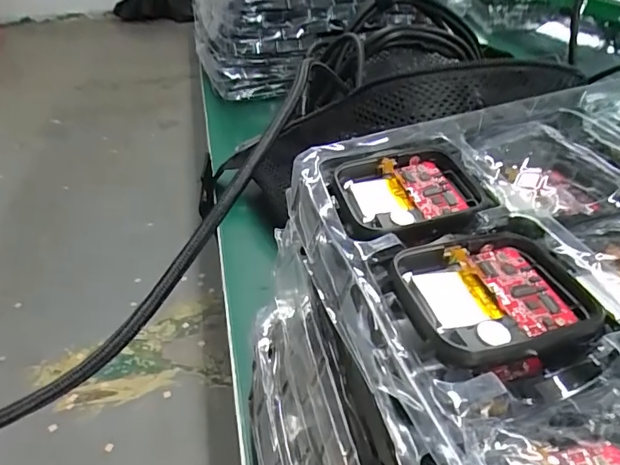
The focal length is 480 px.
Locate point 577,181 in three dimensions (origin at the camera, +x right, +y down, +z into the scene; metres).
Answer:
(0.091, -0.017, 0.163)

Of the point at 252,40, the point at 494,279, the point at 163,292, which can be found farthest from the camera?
the point at 252,40

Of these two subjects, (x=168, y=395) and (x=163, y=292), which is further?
(x=168, y=395)

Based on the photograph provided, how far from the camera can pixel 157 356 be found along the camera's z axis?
1.147 m

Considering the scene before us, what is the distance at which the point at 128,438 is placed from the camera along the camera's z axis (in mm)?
998

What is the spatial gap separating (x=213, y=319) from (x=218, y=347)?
9.4 centimetres

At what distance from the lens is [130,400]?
3.487 ft

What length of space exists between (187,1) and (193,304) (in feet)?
6.291

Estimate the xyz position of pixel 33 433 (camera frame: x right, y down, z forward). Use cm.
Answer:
(-57.4, 41.7, 99.8)

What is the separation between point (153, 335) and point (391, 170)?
1134 millimetres

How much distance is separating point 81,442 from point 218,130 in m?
0.770

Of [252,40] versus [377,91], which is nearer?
[377,91]

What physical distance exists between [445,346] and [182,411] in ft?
3.434

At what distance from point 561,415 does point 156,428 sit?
1050 millimetres

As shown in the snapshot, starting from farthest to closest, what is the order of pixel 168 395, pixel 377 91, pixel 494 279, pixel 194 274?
pixel 194 274
pixel 168 395
pixel 377 91
pixel 494 279

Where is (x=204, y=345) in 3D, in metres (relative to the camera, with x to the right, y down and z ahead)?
(-0.257, 0.275, 1.177)

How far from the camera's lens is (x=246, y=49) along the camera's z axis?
20.39 inches

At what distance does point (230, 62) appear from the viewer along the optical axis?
52.8 cm

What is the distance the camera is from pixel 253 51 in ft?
1.699

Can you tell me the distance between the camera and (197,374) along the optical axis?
110.4cm

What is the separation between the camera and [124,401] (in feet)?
3.495

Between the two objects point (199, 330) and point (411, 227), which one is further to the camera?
point (199, 330)

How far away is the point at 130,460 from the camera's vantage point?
3.138 feet
